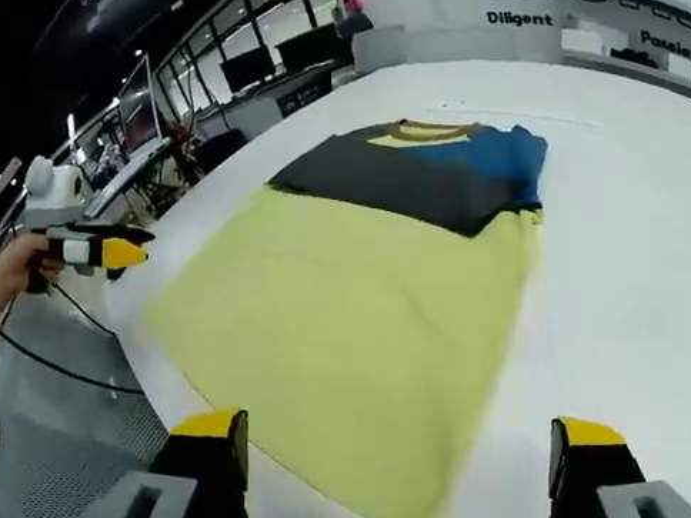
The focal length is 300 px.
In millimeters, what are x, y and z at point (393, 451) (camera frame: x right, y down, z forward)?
(21, 99, 131)

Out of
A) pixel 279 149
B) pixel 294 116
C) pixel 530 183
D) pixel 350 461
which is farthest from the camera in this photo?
pixel 294 116

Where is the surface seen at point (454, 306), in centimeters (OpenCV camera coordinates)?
(6.9, 3.0, 18.1)

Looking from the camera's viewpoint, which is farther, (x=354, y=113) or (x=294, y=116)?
(x=294, y=116)

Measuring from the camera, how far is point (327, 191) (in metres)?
0.338

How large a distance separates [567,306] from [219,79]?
565.8cm

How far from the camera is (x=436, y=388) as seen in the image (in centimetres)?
14.7

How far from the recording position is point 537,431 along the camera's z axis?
0.108 meters

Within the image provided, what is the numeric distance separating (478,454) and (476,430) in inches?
0.53

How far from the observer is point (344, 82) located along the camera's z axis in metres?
2.151

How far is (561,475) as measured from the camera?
0.052 meters

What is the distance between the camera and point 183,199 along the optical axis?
1.961 feet

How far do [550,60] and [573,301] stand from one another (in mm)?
2642

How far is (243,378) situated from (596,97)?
73.1 cm

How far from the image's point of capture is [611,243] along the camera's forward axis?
16.4cm

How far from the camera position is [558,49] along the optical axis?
1.125 m

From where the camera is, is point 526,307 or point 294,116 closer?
point 526,307

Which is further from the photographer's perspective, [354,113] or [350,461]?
[354,113]

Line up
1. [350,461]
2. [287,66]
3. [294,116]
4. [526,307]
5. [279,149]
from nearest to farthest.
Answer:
1. [350,461]
2. [526,307]
3. [279,149]
4. [294,116]
5. [287,66]

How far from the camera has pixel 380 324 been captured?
0.192 meters

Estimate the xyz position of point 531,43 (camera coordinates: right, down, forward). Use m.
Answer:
(1.379, -1.804, 1.609)

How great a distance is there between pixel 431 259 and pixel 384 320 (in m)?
0.061

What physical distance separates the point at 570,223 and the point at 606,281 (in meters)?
0.066
